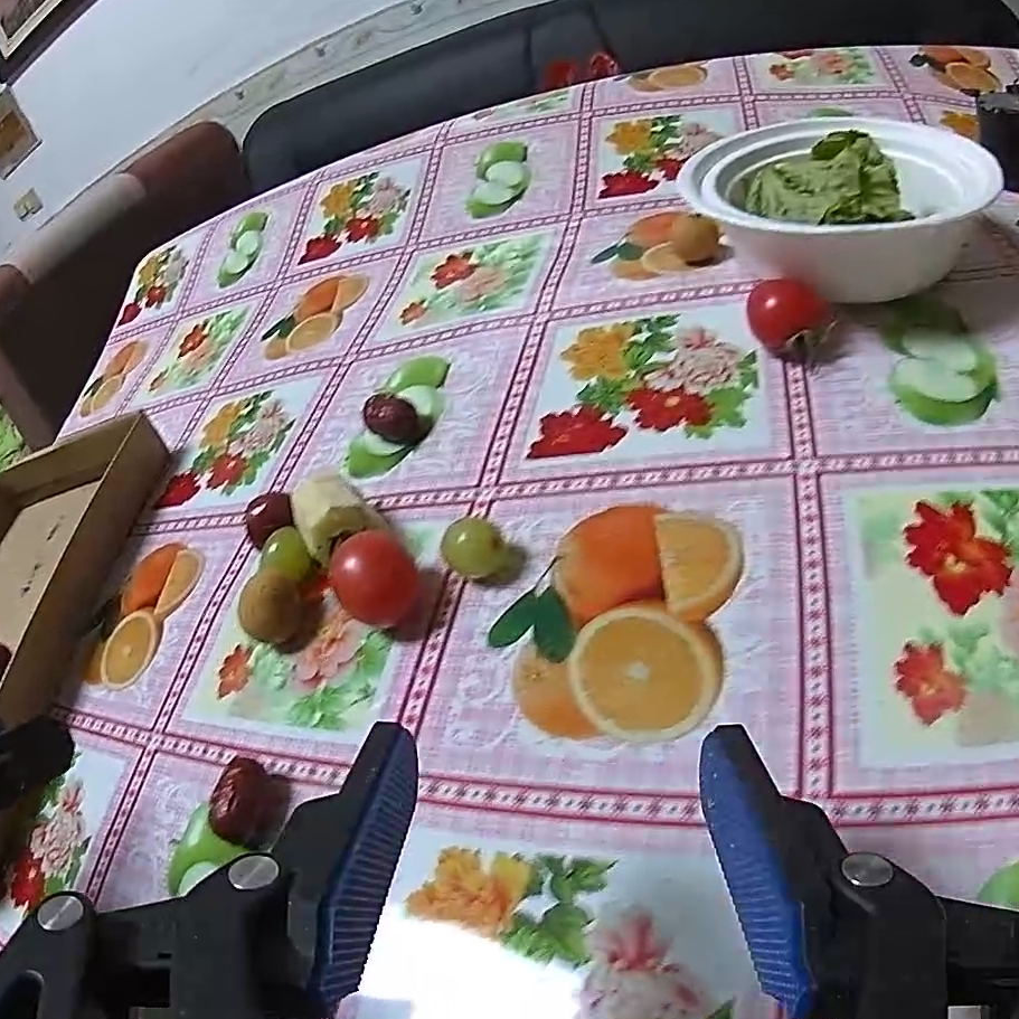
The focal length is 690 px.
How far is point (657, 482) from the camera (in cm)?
24.7
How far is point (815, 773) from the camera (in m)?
0.163
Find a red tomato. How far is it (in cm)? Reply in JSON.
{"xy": [377, 582], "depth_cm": 22.6}
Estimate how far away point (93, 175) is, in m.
1.695
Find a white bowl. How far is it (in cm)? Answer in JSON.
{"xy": [949, 178], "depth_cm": 25.0}
